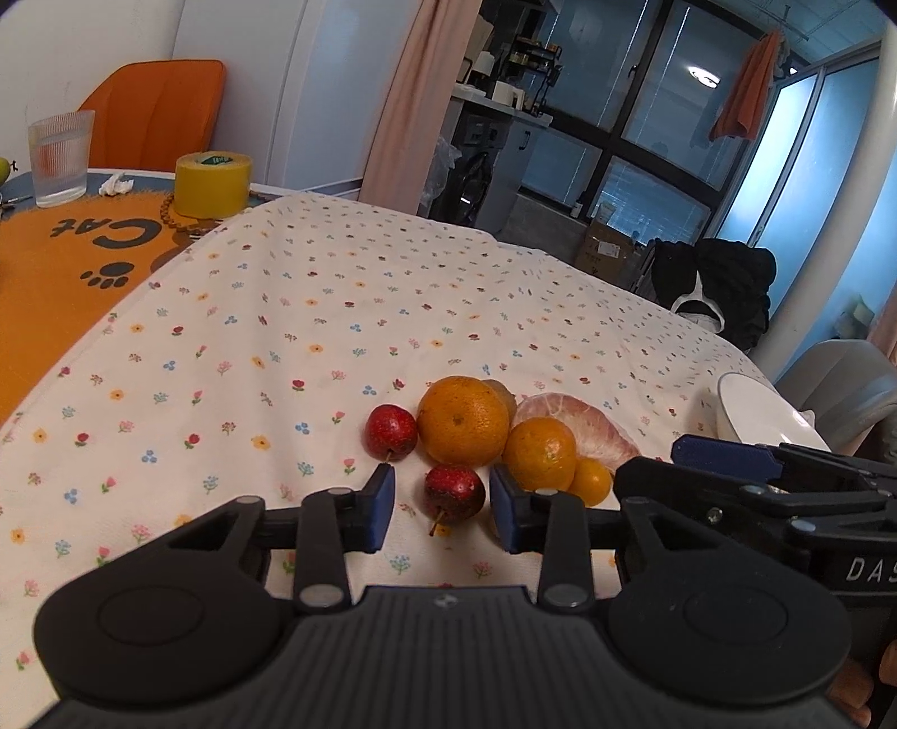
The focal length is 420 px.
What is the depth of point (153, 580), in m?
0.05
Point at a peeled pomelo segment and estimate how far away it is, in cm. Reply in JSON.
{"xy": [599, 436], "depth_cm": 22.3}
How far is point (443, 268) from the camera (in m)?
0.37
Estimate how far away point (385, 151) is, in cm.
102.1
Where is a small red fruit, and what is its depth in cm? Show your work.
Pixel: (391, 429)
Edges: (364, 432), (417, 432)
Apparent size = 417 − 364 = 53 px
Actual size ≈ 2.3 cm
Depth = focal length × actual size ÷ apparent size = 420 × 2.3 ÷ 53 = 18.2 cm
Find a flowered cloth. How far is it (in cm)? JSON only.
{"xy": [238, 375], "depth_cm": 17.6}
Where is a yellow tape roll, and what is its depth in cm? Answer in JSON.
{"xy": [210, 180], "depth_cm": 30.5}
